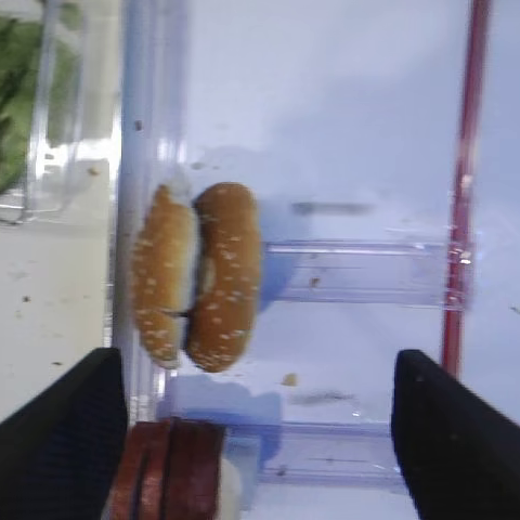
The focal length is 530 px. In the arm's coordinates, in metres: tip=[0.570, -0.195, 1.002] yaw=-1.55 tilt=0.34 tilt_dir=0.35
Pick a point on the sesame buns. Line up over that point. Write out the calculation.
Sesame buns: at (231, 271)
Going straight down, the gripper lands at: (293, 280)
Gap right in the picture ≈ -0.023 m
Gap up in the picture ≈ 0.015 m
Picture right, in the arm's axes = (cos(yaw), sin(yaw)) = (cos(-1.55), sin(-1.55)) = (0.021, -1.000)
Picture up, in the arm's axes = (-sin(yaw), cos(yaw)) = (1.000, 0.021)
Move = gap right · picture right + gap up · picture up = -0.023 · (0.021, -1.000) + 0.015 · (1.000, 0.021) = (0.015, 0.023) m
Goal = tip + move = (0.570, -0.195) + (0.015, 0.023) = (0.585, -0.172) m
Distance to move = √(0.015² + 0.023²) = 0.027 m
Lined up before the move (within 0.02 m)? 0.027 ≥ 0.02, so no
